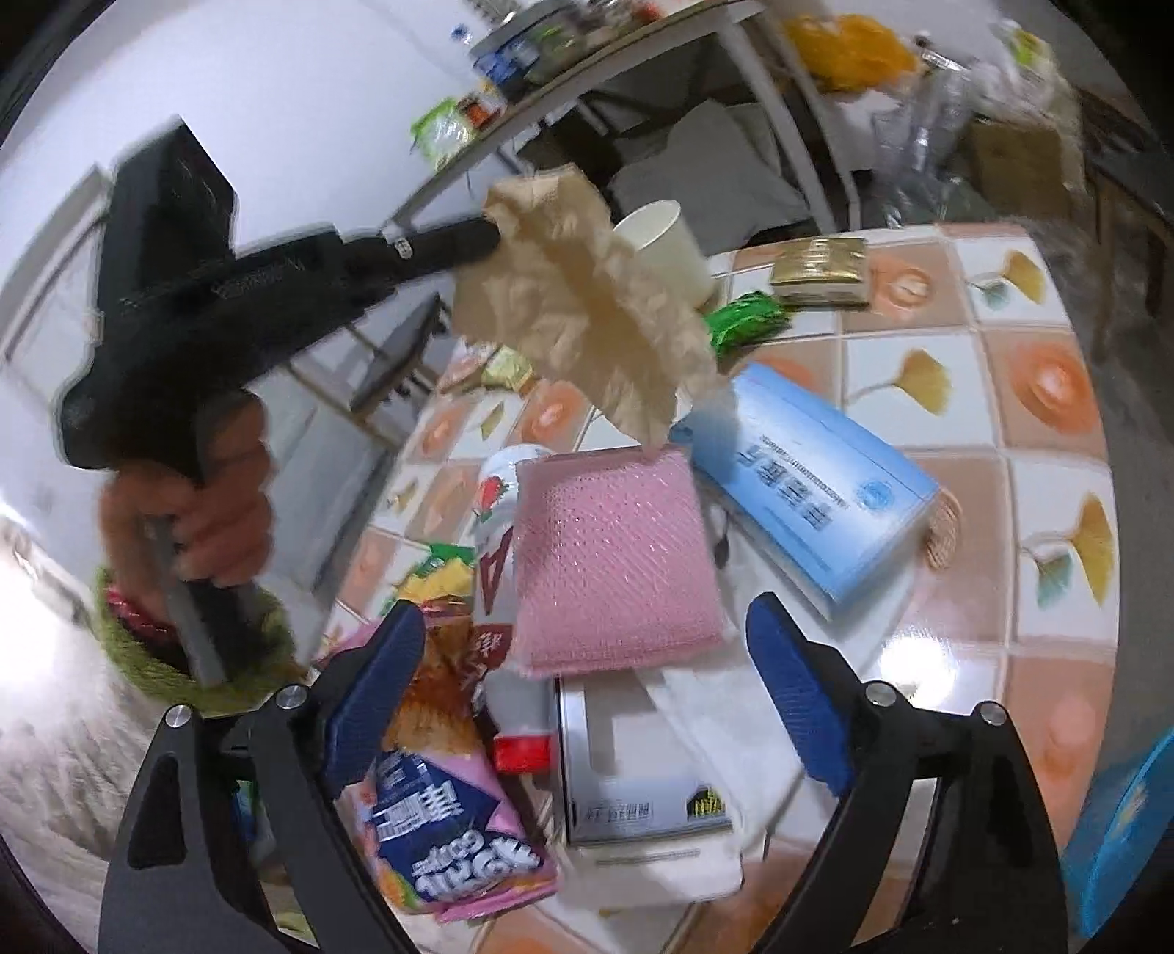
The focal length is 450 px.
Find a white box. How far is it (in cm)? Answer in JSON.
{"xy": [639, 764], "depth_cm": 15.7}
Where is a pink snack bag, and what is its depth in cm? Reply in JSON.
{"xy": [456, 830], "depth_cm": 16.2}
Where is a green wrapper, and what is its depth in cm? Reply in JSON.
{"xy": [749, 320], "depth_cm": 28.6}
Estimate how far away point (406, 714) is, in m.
0.209
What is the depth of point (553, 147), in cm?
141.6
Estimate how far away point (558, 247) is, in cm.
16.4
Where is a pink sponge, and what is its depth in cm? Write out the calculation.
Location: (613, 558)
Edges: (513, 571), (710, 549)
Span in pixels = sqrt((710 - 513)^2 + (571 - 549)^2) = 198 px
Actual span: about 8.0 cm
Depth = focal length * actual span / span in pixels = 450 * 8.0 / 198 = 18.2 cm
